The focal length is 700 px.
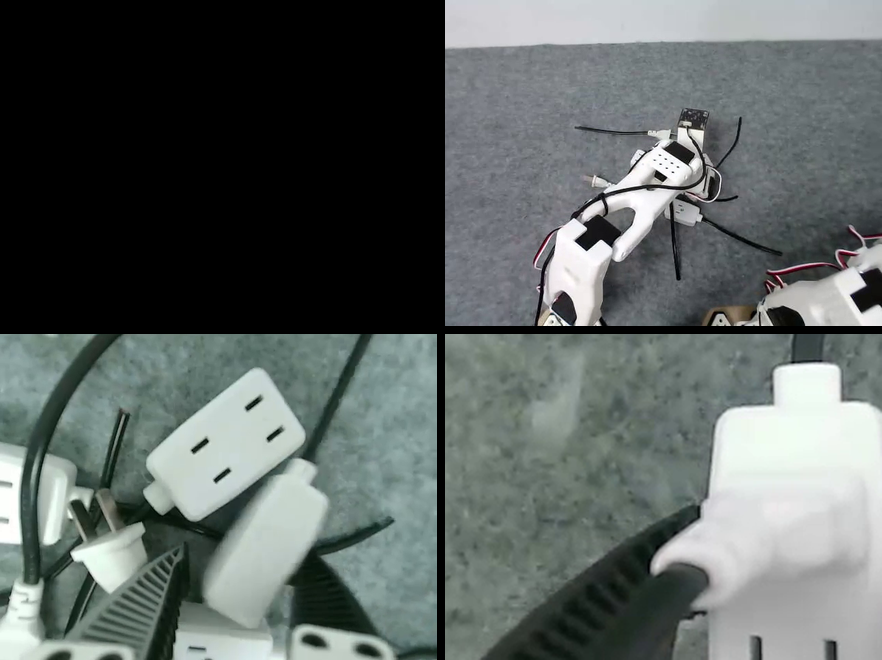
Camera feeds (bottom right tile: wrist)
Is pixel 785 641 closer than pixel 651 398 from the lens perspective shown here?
Yes

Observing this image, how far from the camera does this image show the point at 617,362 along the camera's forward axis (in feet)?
0.435

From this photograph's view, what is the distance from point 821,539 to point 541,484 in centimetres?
5.8

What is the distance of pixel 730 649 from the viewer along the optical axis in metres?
0.115

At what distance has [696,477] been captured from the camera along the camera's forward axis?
13.5 cm

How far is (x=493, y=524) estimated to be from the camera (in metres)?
0.139

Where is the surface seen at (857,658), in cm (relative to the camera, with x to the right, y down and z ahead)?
(3.0, 2.5, 10.7)

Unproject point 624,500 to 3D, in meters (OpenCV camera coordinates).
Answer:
(-0.007, 0.000, 0.137)

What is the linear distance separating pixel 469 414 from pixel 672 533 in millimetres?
47

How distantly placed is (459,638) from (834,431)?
0.267 feet

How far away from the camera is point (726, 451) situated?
4.50 inches

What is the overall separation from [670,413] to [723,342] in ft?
0.055

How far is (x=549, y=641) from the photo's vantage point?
3.80 inches

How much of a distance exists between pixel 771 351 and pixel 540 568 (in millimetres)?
60

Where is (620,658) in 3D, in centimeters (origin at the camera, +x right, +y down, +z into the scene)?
(-0.5, 2.1, 9.5)

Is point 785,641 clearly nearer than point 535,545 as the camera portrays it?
Yes

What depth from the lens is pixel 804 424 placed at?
0.361 feet

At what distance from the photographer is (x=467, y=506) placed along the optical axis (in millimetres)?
139

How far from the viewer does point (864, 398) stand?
130mm

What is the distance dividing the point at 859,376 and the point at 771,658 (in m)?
0.056
